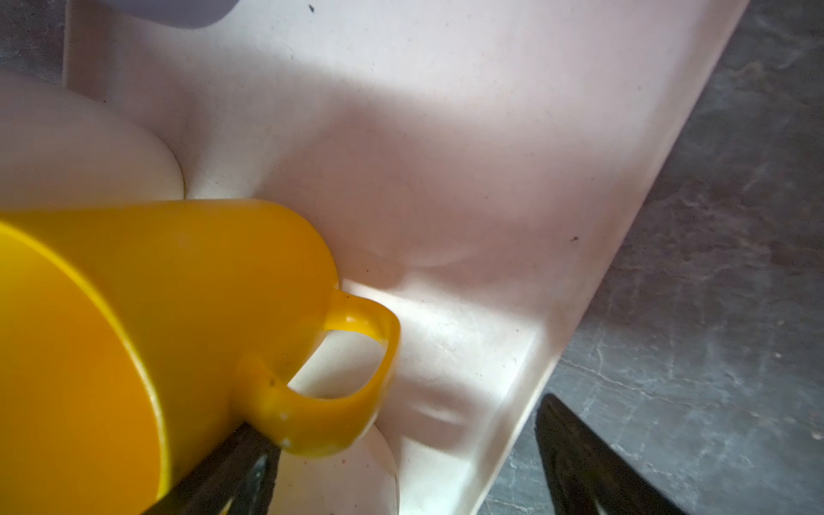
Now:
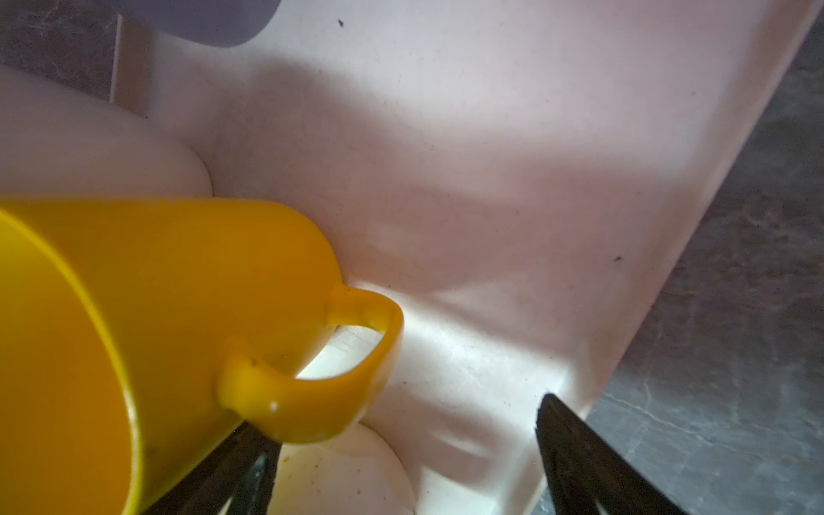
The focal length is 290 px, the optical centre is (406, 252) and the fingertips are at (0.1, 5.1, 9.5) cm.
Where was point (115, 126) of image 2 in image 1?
[76, 113]
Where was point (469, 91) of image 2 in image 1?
[440, 81]
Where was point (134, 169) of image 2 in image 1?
[100, 158]
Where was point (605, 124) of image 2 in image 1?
[563, 114]
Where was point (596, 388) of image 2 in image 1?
[556, 355]
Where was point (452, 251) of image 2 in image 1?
[426, 235]
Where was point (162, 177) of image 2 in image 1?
[130, 165]
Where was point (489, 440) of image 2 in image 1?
[463, 408]
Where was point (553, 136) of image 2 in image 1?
[517, 125]
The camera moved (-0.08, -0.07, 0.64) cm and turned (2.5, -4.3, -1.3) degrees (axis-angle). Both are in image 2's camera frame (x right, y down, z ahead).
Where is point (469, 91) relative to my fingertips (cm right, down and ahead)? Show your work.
Match in image 1: (440, 81)
Lens distortion: small
Without the rotation = (440, 81) rotated by (-2.5, 4.3, 1.3) degrees = (465, 97)
Shift in y = 97 − 91 = 6 px, too small to triangulate
Depth by eye ≈ 12.1 cm
Right of the camera ≈ 2.6 cm
Down from the camera ≈ -6.3 cm
Offset = (right, down, depth) − fingertips = (2.6, -6.3, 12.1) − (0.1, 5.1, 9.5) = (2.5, -11.4, 2.6) cm
Between the fingers? no
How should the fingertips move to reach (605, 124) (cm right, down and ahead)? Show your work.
Match in image 1: (563, 114)
Lens distortion: small
Without the rotation = (563, 114) rotated by (-2.5, 4.3, 1.3) degrees = (592, 127)
Shift in x = 592 − 605 = -13 px
Pixels from centre = 592 − 406 = 186 px
Depth = (focal length × move right − pixels from centre × move ahead) ÷ shift = (290 × (-0.08) − 186 × 0.64) ÷ (-13) = (-23.2 − 119.04) ÷ (-13) = -142.24 ÷ (-13) = 10.9 cm
Right of the camera ≈ 7.5 cm
Down from the camera ≈ -4.5 cm
Offset = (right, down, depth) − fingertips = (7.5, -4.5, 10.9) − (0.1, 5.1, 9.5) = (7.4, -9.6, 1.4) cm
Between the fingers? no
